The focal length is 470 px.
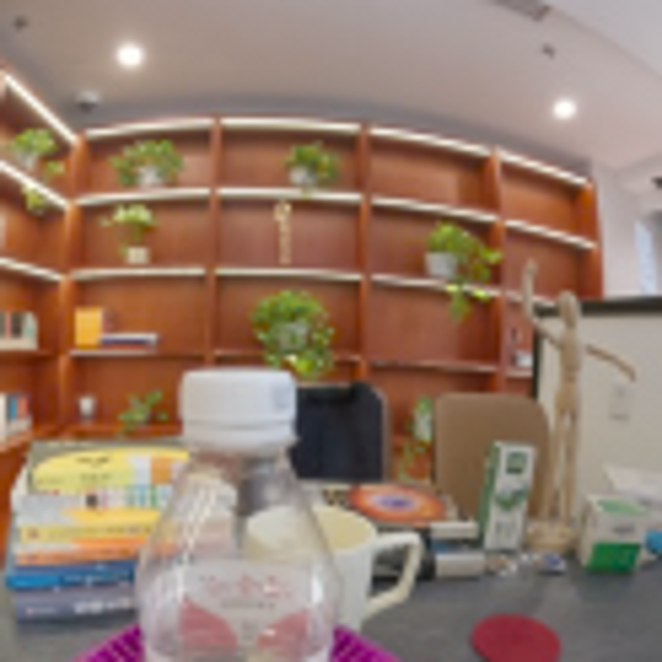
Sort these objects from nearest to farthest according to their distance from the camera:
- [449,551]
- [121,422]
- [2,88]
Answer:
1. [449,551]
2. [2,88]
3. [121,422]

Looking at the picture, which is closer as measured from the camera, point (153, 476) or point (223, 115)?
point (153, 476)

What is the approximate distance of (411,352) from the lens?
2596 millimetres

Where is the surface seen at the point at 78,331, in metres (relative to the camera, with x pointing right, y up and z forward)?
(-1.381, 0.049, 2.352)

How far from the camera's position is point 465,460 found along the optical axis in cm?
111.3

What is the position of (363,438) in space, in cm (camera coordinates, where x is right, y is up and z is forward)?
(7.8, -24.2, 106.3)

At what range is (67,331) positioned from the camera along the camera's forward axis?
7.585 ft

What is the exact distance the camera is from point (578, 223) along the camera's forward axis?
287.6 centimetres

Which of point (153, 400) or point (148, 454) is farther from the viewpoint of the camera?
point (153, 400)

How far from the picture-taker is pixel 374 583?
0.42 m

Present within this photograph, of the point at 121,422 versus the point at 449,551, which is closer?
the point at 449,551

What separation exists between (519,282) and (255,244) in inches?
62.26

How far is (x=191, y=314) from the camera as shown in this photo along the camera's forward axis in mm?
2521

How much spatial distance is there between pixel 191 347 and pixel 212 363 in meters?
0.21

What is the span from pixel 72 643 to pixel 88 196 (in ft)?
8.29

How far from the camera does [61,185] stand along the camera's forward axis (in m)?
2.26

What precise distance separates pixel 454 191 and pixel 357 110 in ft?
2.40

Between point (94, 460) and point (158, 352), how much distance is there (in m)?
2.10

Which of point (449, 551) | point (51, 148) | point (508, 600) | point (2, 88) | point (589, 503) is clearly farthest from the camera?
point (51, 148)

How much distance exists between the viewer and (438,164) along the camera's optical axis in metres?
2.72

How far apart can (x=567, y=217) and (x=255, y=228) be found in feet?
6.89

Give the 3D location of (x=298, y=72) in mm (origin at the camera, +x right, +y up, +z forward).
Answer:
(-89, 1377, 2199)

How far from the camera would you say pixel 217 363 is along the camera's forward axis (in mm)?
2443
